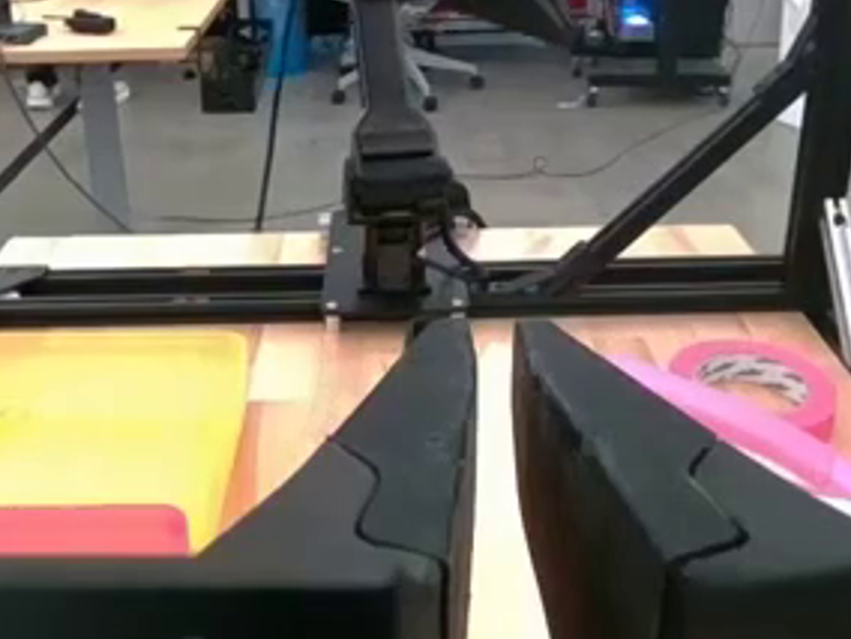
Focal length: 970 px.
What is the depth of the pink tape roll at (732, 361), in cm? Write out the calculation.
Physical size ≈ 11.3 cm
Edges: (697, 345), (834, 407)
Size in the image = √((834 − 697)² + (407 − 345)²) = 150 px
Depth = focal length × physical size ÷ size in the image = 970 × 11.3 ÷ 150 = 73.1 cm
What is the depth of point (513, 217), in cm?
298.8
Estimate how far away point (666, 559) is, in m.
0.060
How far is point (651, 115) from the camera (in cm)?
384.3
